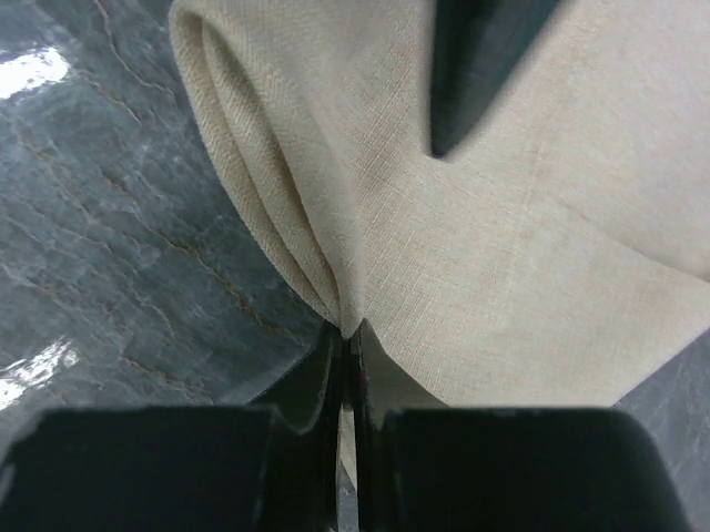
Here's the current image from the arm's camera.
Q1. For the point at [671, 319] and the point at [107, 382], how much farther from the camera is the first, in inches? Tell me briefly.
A1. By about 4.5 inches.

Q2. Estimate the real-world distance between the point at [303, 123] and the point at [295, 176]. (Unit: inches) Tell me briefly.
A2. About 0.6 inches apart.

Q3. Which one is deeper in the image, the point at [464, 135] or the point at [295, 176]? Tell me briefly.
A3. I think the point at [295, 176].

Q4. How far off is the point at [104, 79] from whoever took this picture, in inches? Tell me briefly.
A4. 4.3 inches from the camera.

